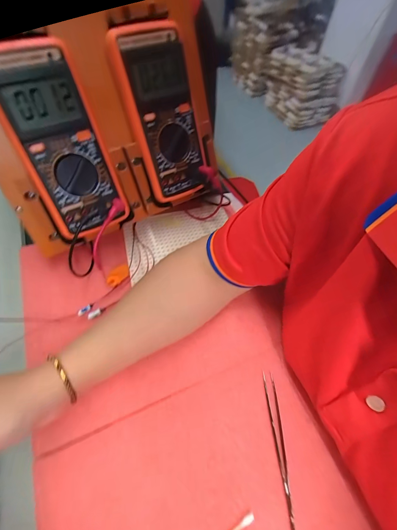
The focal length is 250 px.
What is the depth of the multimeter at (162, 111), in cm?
31.0
